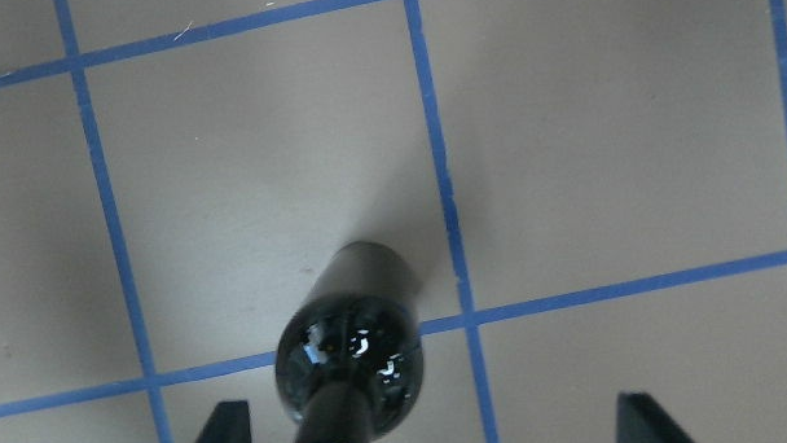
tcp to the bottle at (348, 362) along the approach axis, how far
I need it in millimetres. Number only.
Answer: 100
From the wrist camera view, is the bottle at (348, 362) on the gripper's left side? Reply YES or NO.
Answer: YES
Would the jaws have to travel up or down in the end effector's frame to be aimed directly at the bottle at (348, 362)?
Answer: down
